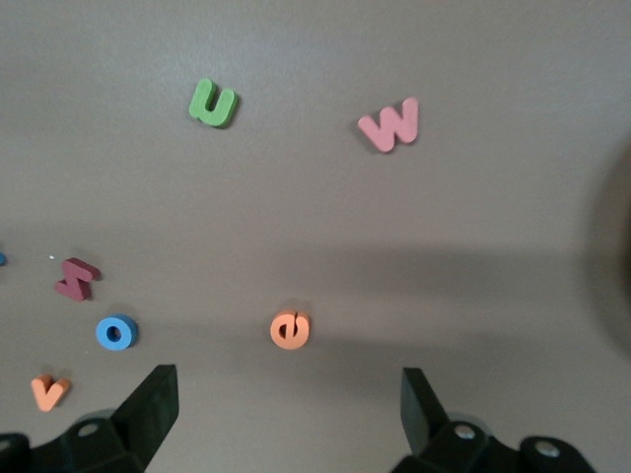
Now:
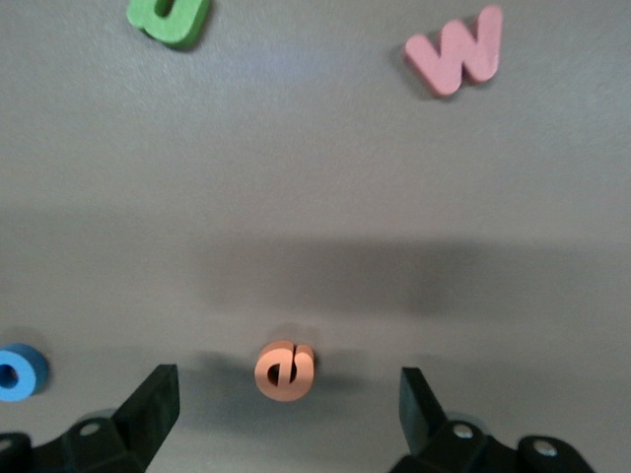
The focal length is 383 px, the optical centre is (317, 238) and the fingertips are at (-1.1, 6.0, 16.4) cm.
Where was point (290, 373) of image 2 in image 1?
[293, 330]
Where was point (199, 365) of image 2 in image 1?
[233, 326]
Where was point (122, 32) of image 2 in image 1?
[185, 120]
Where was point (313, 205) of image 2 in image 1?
[305, 222]
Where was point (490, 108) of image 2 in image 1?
[415, 159]
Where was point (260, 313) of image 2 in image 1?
[273, 292]
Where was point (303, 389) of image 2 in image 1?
[302, 341]
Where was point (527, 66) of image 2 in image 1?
[437, 132]
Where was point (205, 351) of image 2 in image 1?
[237, 317]
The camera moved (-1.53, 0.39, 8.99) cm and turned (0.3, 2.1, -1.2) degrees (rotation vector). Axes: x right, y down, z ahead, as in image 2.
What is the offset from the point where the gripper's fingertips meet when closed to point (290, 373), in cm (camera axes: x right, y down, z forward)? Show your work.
Match in image 1: (293, 330)
Lens distortion: small
With the camera's turn undone = (293, 330) rotated by (-0.3, -2.1, 1.2) degrees = (277, 332)
Parallax in y = 332 - 373 = -41 px
Pixels from centre = 332 - 238 = 94 px
Depth = (focal length × move down - pixels from centre × move ahead) / parallax = (383 × 0.39 - 94 × 8.99) / (-41) = (149.37 - 845.06) / (-41) = -695.69 / (-41) = 17.0 cm
Right of the camera = (x - centre x) × depth / focal length = (290 - 317) × 17.0 / 383 = -1.2 cm
Down from the camera = (y - centre y) × depth / focal length = (373 - 238) × 17.0 / 383 = 6.0 cm
From the fingertips = (right, down, depth) - fingertips = (-1.2, 6.0, 17.0) - (-1.1, 6.0, 16.4) = (-0.1, 0.0, 0.6) cm
Is that point where the fingertips would close? maybe
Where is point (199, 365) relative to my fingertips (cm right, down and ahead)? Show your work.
Match in image 1: (233, 326)
Lens distortion: small
With the camera's turn undone = (233, 326) rotated by (-0.3, -2.1, 1.2) degrees = (216, 327)
Parallax in y = 327 - 365 = -38 px
Pixels from centre = 327 - 238 = 89 px
Depth = (focal length × move down - pixels from centre × move ahead) / parallax = (383 × 0.39 - 89 × 8.99) / (-38) = (149.37 - 800.11) / (-38) = -650.74 / (-38) = 17.1 cm
Right of the camera = (x - centre x) × depth / focal length = (199 - 317) × 17.1 / 383 = -5.3 cm
Down from the camera = (y - centre y) × depth / focal length = (365 - 238) × 17.1 / 383 = 5.7 cm
From the fingertips = (right, down, depth) - fingertips = (-5.3, 5.7, 17.1) - (-1.1, 6.0, 16.4) = (-4.2, -0.3, 0.7) cm
Is that point where the fingertips would close? maybe
